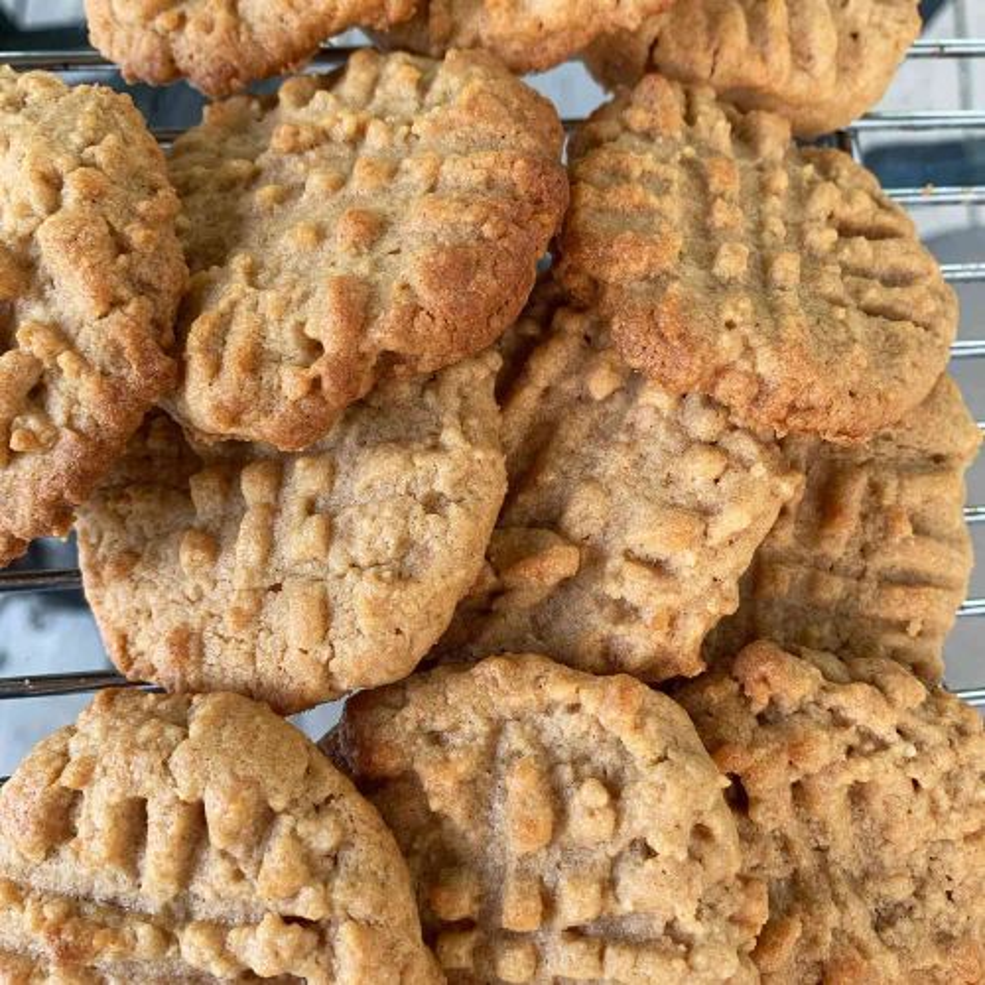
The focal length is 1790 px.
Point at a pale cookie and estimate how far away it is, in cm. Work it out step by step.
Location: (300, 544)
Endpoints: (99, 619), (501, 469)
Apparent span = √((501 - 99)² + (619 - 469)²) = 429 px
Physical span ≈ 6.6 cm
Distance from the camera = focal length × physical span / apparent span = 1790 × 6.6 / 429 = 27.5 cm
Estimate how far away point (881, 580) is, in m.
0.30
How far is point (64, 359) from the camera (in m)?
0.26
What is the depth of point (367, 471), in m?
0.27
